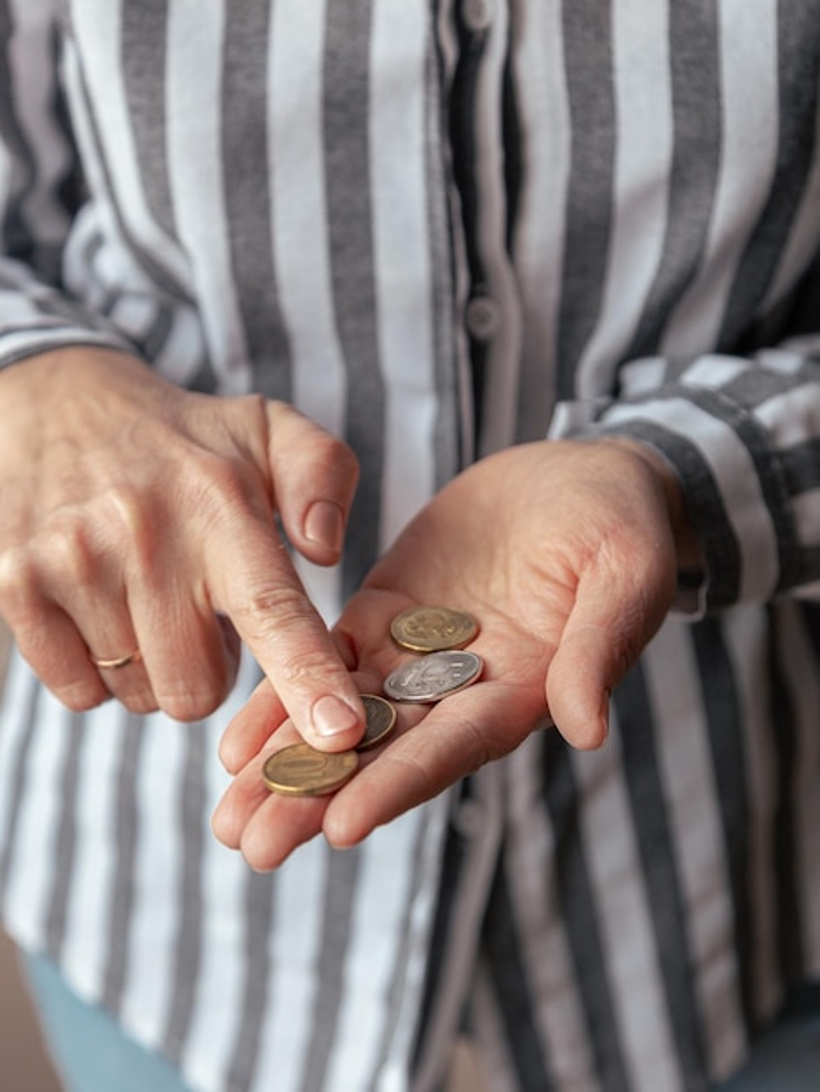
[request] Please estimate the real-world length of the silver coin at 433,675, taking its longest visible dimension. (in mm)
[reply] About 24 mm.
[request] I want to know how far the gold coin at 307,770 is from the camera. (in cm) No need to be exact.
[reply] That's 45 cm.
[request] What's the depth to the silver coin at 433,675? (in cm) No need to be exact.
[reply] Looks like 47 cm.
